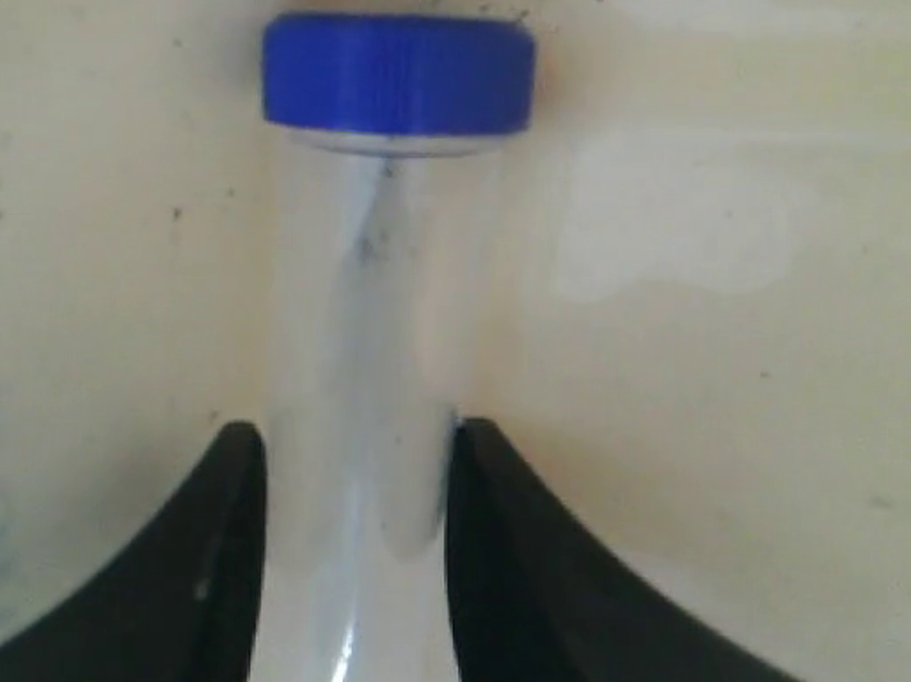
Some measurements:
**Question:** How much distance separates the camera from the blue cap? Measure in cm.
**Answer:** 10 centimeters

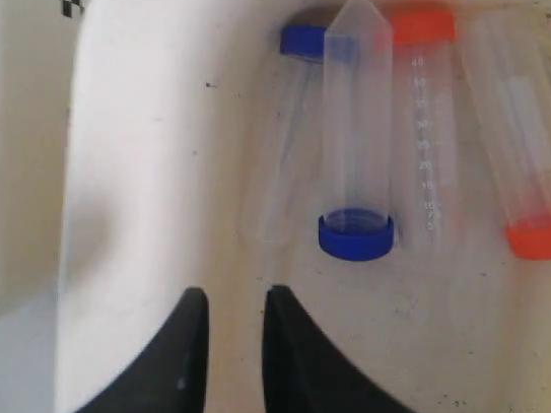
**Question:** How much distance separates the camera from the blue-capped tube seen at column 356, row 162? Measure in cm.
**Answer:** 24 centimeters

